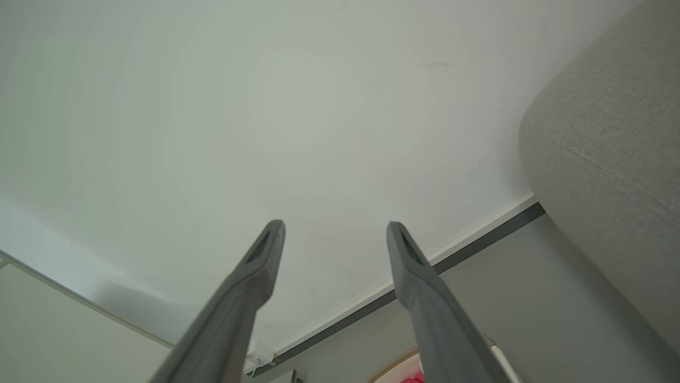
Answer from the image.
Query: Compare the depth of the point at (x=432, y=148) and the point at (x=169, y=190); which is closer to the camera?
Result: the point at (x=432, y=148)
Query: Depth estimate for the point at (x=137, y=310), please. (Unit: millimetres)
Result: 951 mm
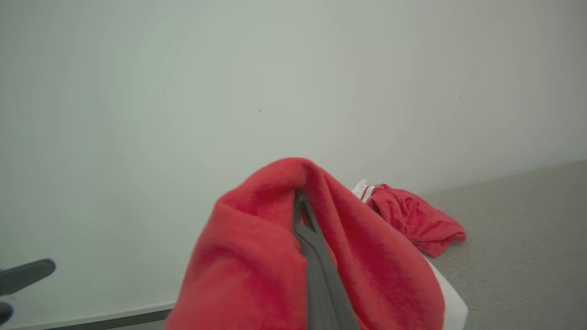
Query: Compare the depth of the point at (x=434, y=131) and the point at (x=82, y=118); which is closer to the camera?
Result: the point at (x=82, y=118)
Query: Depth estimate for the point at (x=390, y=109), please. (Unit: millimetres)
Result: 584 mm
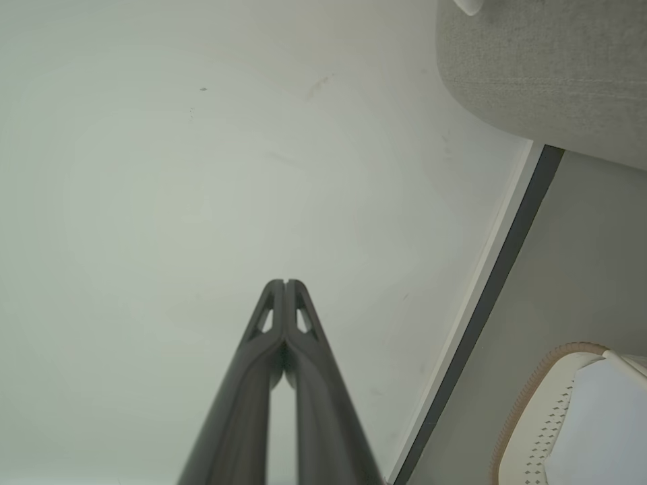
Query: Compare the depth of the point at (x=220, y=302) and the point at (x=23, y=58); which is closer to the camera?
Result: the point at (x=23, y=58)
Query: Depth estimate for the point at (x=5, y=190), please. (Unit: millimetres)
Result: 474 mm
